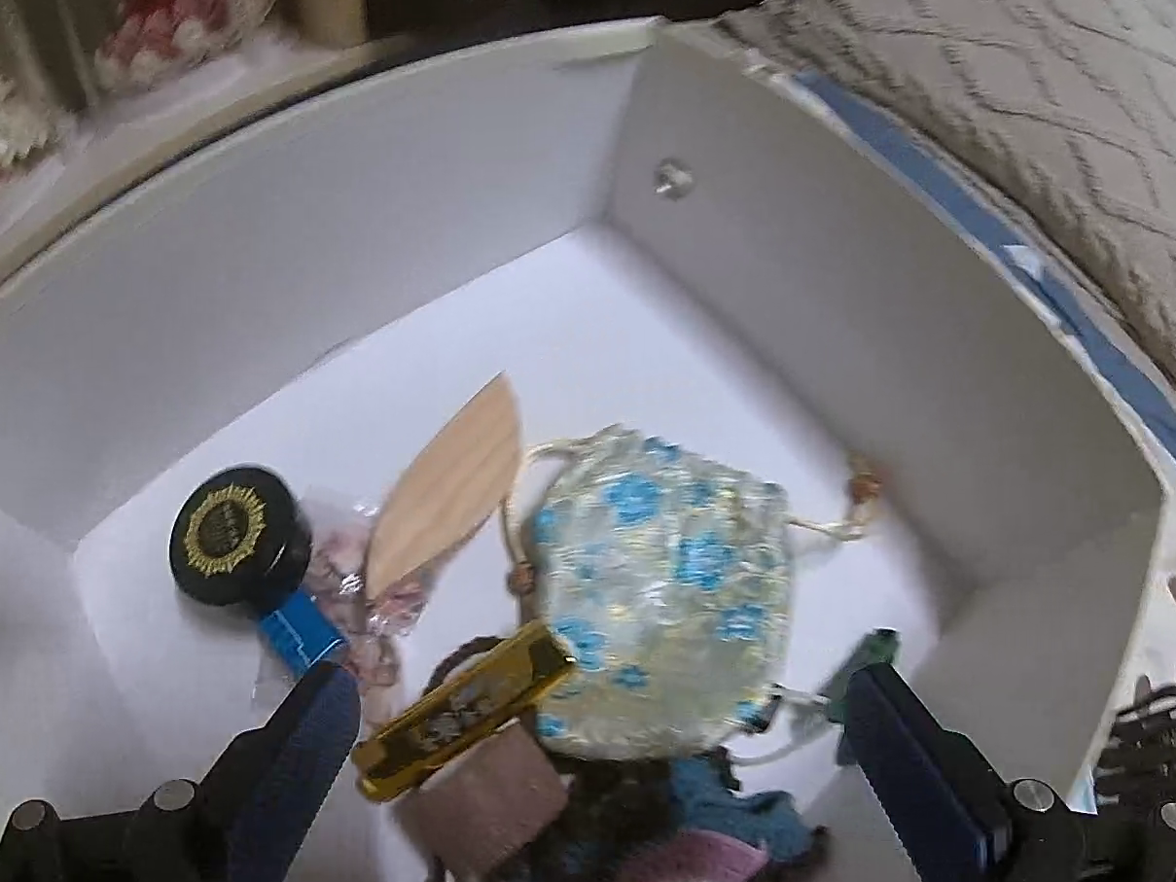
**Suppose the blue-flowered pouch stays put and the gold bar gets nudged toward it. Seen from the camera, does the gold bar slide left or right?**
right

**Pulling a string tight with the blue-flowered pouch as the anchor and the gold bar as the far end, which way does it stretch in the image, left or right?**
left

